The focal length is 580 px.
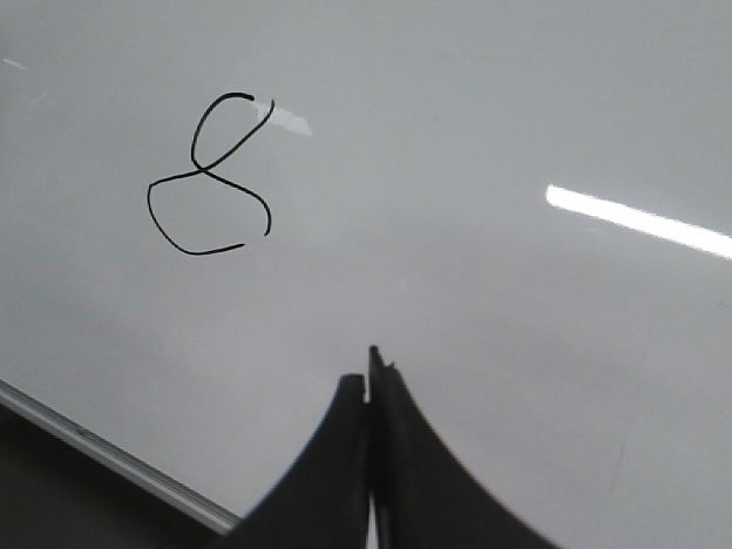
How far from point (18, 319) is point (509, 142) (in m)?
0.411

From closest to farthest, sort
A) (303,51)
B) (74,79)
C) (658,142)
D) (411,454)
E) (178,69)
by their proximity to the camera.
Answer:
(411,454)
(658,142)
(303,51)
(178,69)
(74,79)

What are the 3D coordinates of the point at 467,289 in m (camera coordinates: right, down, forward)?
(0.060, 0.009, 0.344)

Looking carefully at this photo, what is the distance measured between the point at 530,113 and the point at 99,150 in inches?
12.44

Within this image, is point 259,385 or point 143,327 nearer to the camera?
point 259,385

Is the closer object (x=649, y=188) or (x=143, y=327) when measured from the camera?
(x=649, y=188)

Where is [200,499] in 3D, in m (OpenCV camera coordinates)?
(-0.122, 0.164, 0.431)

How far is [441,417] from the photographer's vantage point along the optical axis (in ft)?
1.163

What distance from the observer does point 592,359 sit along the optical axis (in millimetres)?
321

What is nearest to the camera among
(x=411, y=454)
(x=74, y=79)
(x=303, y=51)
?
(x=411, y=454)

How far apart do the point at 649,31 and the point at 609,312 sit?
15.0 cm

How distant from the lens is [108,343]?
44.6cm

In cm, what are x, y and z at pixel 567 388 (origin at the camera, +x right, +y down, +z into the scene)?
(11.2, 6.4, 32.7)

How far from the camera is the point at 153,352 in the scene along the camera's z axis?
431mm

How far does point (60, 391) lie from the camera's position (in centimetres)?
46.8

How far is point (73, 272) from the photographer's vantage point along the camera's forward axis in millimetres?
453

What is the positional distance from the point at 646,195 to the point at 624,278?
4.5 cm

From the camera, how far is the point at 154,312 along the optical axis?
428 millimetres

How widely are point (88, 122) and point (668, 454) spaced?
1.462 ft

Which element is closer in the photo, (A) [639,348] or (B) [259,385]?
(A) [639,348]

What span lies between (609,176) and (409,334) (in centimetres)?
14.5

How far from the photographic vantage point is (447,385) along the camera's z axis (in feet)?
1.155

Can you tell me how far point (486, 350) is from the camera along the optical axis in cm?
34.2
